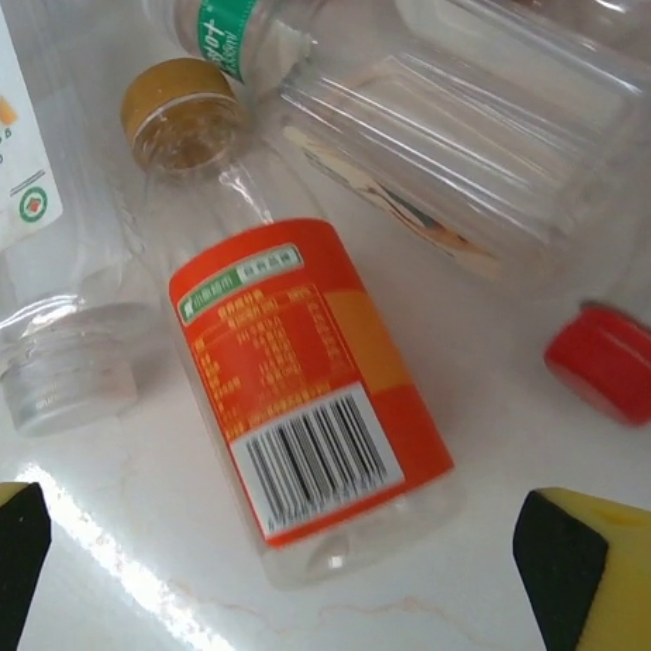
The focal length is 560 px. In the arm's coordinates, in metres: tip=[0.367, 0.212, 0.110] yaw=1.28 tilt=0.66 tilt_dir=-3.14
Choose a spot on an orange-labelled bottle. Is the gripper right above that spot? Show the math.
Orange-labelled bottle: pixel (306, 383)
Going straight down, the gripper lands at: (312, 483)
Offset right in the image ≈ -0.002 m
Offset up in the image ≈ 0.023 m
Image right, in the arm's axes = (cos(yaw), sin(yaw)) = (cos(1.28), sin(1.28)) = (0.287, 0.958)
Image up, in the arm's axes = (-sin(yaw), cos(yaw)) = (-0.958, 0.287)
Move = offset right × image right + offset up × image up = -0.002 × (0.287, 0.958) + 0.023 × (-0.958, 0.287) = (-0.023, 0.005) m
New position = tip + move = (0.367, 0.212) + (-0.023, 0.005) = (0.344, 0.217) m
Length of the move = √((-0.023)² + 0.005²) = 0.024 m
Lined up (within 0.02 m)? 0.024 ≥ 0.02, so no
